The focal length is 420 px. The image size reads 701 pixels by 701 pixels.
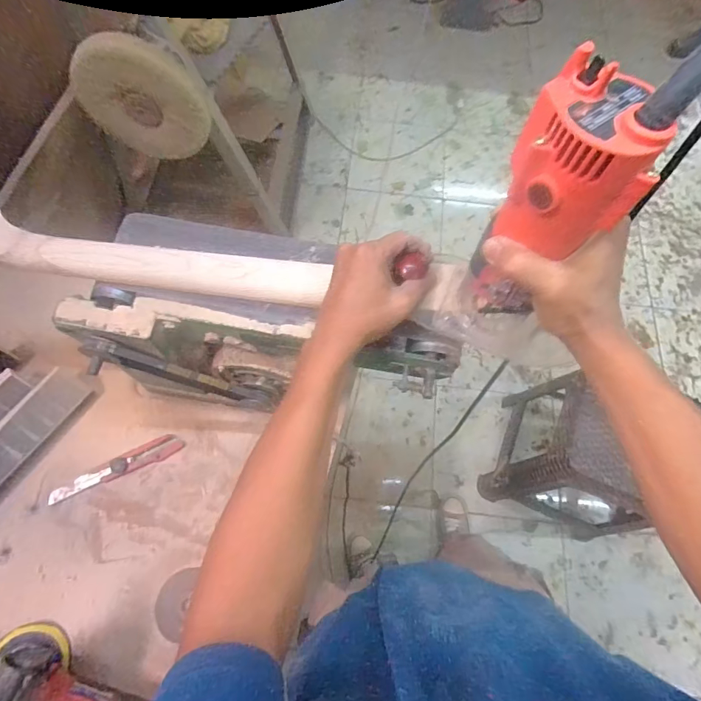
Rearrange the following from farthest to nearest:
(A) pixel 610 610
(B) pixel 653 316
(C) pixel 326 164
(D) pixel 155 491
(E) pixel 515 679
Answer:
1. (C) pixel 326 164
2. (B) pixel 653 316
3. (A) pixel 610 610
4. (D) pixel 155 491
5. (E) pixel 515 679

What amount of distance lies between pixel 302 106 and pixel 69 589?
175.1cm

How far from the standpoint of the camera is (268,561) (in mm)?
297

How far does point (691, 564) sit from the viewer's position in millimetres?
294

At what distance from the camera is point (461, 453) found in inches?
53.21

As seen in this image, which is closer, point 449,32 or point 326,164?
point 326,164

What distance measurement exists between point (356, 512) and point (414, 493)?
0.190 m

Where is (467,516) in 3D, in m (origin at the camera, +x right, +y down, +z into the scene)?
(0.344, 0.489, 1.249)

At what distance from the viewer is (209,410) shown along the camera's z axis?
67.4cm

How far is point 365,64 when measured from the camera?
194.5cm

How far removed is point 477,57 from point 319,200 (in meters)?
1.112

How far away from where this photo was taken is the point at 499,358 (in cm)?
145.5

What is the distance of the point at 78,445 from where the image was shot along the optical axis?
65.4 cm

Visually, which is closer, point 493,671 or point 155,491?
point 493,671

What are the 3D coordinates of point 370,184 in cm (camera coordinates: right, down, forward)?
(8.0, -67.7, 173.4)

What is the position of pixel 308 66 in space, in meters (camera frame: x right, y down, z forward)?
(-0.185, -1.259, 1.884)

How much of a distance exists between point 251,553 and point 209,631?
0.050m

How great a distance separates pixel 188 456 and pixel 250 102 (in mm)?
1467

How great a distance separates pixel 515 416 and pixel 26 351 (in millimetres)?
1182

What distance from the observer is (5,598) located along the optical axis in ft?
1.888

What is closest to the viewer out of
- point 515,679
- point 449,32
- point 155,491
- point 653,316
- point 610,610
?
point 515,679

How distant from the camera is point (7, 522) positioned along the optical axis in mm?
600

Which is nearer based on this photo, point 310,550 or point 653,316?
point 310,550
